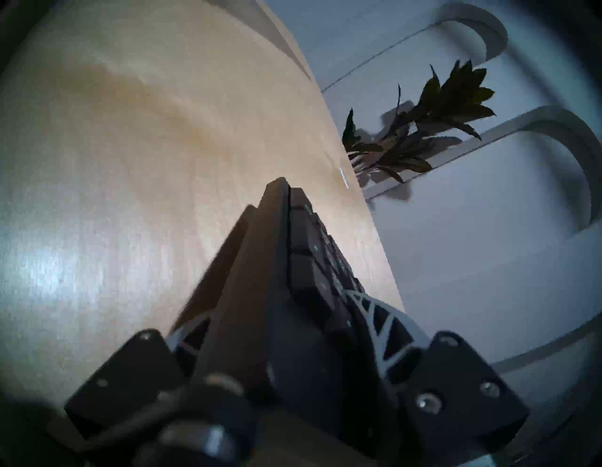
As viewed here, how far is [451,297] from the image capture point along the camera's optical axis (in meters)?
1.246

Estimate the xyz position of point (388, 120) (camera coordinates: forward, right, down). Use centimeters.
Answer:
(160.0, 66.9, -83.0)

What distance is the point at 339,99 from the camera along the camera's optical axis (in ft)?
6.804

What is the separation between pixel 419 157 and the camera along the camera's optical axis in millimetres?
1441

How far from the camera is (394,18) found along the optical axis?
5.443 feet

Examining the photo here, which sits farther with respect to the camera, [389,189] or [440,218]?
[389,189]

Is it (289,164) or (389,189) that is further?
(389,189)

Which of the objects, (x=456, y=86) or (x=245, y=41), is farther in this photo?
(x=456, y=86)

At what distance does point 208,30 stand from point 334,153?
0.927ft

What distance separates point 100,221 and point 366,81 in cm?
241.9

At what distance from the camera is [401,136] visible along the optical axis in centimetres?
138.7

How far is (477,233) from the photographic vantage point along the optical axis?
1.350 meters

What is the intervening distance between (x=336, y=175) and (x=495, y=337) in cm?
140.7

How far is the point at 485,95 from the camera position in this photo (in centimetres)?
100.8

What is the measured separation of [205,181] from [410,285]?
5.497 feet

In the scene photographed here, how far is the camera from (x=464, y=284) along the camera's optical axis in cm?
121.9

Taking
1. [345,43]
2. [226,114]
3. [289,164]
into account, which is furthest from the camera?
[345,43]

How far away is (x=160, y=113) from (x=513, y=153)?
6.414ft

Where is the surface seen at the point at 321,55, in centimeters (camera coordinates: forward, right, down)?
(208.2, 23.7, -176.5)

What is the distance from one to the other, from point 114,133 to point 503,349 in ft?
5.515

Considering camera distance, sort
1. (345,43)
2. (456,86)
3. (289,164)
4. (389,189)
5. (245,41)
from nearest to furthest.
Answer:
(289,164) → (245,41) → (456,86) → (389,189) → (345,43)

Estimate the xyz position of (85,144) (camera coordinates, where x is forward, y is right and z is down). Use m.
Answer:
(0.082, -0.092, -0.038)

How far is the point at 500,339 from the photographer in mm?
1047
